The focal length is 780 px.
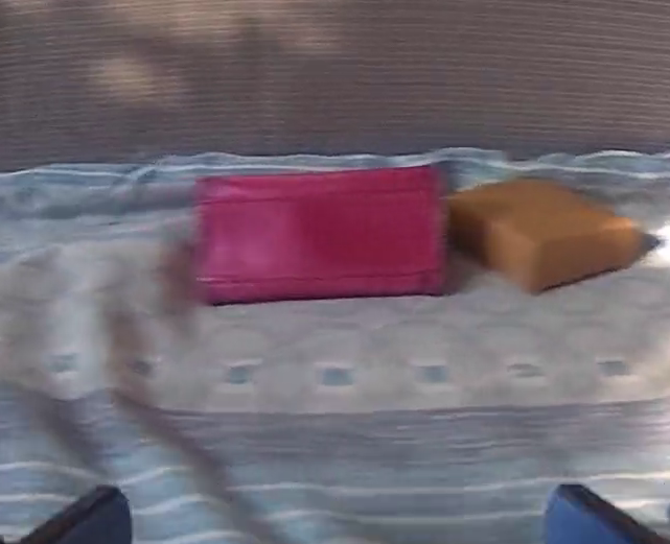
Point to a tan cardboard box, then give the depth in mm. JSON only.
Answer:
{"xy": [546, 234], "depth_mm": 324}

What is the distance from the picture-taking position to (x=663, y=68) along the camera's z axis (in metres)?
0.402

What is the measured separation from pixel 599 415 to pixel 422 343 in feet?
0.235

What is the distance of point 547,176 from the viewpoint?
0.400 m

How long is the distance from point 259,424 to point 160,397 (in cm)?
3.7

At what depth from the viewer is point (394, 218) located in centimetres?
31.1

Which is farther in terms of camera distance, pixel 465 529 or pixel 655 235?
pixel 655 235

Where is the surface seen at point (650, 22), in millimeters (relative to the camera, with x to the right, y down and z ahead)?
(172, -139, 389)

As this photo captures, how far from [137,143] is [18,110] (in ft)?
0.227

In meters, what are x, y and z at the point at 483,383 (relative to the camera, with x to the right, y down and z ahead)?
(0.051, 0.038, 0.261)

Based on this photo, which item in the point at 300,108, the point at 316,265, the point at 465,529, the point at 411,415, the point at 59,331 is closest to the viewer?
the point at 465,529

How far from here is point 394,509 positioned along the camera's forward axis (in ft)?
0.680

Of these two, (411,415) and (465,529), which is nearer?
(465,529)

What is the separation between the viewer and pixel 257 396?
0.255 m

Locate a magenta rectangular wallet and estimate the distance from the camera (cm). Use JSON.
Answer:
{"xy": [321, 237], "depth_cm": 31.1}

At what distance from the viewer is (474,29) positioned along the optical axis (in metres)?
0.389

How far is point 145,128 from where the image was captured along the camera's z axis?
403 millimetres

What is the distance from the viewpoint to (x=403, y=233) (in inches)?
12.25

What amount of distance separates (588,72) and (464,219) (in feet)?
0.416
